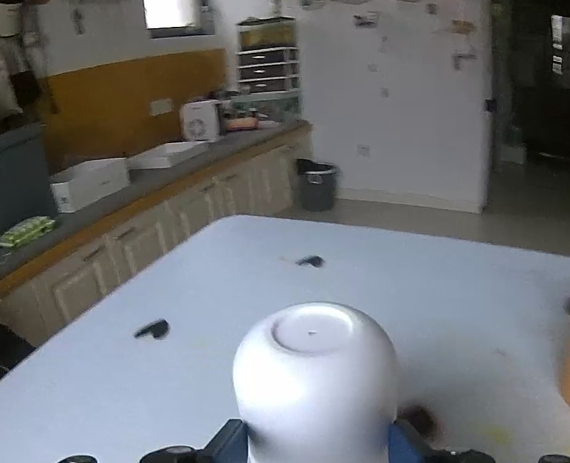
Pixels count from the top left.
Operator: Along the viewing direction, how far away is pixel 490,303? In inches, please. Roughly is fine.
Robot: 13in
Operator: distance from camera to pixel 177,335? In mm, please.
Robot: 332mm
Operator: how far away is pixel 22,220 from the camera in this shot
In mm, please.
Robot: 1352mm
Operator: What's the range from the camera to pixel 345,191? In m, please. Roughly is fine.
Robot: 2.85m
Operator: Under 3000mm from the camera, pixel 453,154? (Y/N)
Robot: Y
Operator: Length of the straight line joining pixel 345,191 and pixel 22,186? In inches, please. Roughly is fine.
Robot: 77in
